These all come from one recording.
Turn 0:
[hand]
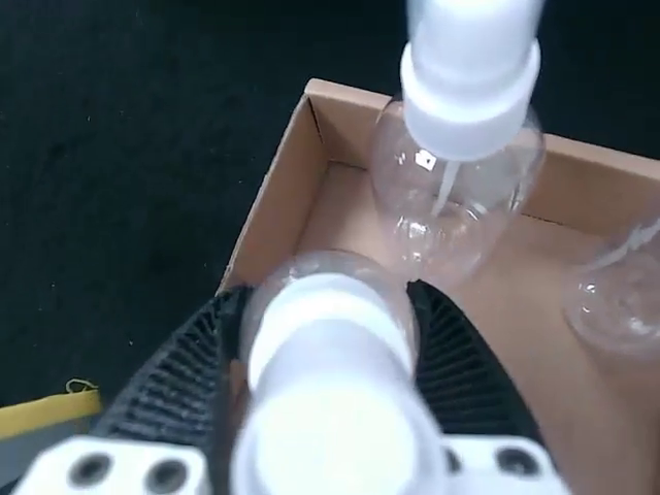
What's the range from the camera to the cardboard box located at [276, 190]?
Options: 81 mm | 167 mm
167 mm
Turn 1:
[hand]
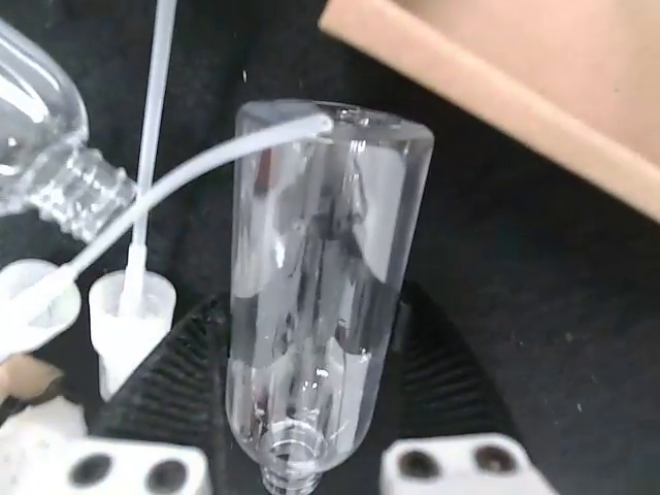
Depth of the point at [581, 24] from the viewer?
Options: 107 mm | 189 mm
107 mm
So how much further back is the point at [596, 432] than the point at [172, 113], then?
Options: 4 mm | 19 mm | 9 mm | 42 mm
42 mm
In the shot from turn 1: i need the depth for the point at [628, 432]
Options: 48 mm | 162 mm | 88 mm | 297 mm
162 mm
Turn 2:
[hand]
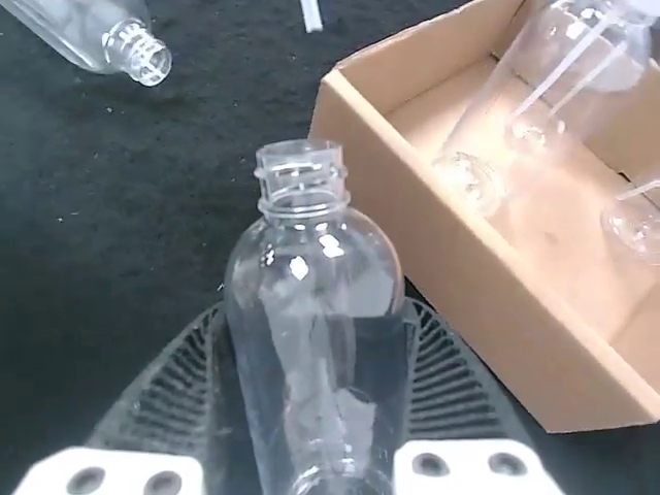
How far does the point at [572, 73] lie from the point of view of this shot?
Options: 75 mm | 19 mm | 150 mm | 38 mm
150 mm
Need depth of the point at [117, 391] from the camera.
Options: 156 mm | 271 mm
156 mm
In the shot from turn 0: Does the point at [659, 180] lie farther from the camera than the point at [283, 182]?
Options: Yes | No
No
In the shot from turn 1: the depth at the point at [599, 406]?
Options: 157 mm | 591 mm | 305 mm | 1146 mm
157 mm
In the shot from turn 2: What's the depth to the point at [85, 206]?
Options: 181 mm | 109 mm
181 mm
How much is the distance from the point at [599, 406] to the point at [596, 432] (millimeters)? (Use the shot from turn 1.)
12 mm.
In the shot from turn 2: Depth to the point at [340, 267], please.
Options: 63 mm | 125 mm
125 mm
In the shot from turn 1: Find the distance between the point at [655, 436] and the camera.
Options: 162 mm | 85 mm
162 mm
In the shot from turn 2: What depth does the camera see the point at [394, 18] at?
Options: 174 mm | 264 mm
264 mm
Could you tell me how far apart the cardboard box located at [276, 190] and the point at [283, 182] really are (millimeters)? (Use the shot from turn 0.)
4 mm.
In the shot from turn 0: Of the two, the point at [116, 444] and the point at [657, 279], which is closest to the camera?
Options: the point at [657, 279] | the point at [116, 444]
the point at [116, 444]
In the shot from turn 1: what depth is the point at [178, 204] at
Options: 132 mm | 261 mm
132 mm
